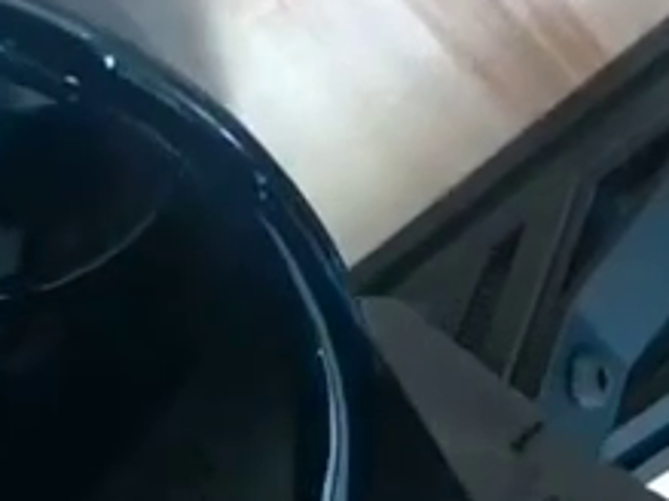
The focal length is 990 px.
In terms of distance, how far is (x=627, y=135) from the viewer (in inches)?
6.53

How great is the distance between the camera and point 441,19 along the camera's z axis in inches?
6.45

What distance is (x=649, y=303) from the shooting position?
0.523ft

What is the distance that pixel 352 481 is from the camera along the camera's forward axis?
0.09 meters

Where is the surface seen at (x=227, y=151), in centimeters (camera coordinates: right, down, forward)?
(-0.9, -0.8, 7.7)

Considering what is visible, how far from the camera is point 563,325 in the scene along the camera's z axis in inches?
6.02

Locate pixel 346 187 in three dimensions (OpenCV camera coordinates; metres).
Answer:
(0.001, -0.011, 0.179)

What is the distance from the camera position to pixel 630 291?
157 millimetres

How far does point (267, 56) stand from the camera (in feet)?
0.53

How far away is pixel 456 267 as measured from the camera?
173 mm

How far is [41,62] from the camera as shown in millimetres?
69

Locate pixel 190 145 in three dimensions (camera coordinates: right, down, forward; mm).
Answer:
(-11, -8, 76)
